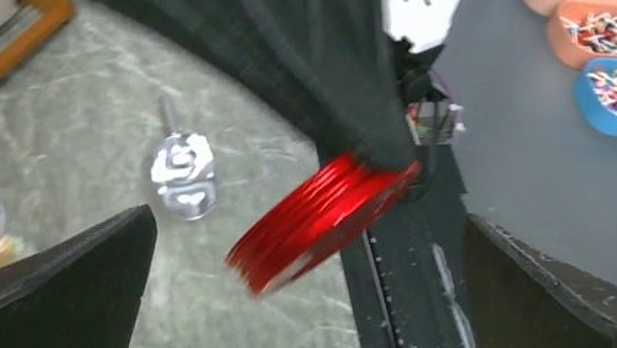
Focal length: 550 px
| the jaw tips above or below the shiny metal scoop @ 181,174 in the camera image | below |
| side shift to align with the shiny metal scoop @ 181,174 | left: 14.3 centimetres |
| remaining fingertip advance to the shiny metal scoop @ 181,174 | 25.5 centimetres |
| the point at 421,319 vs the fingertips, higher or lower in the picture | lower |
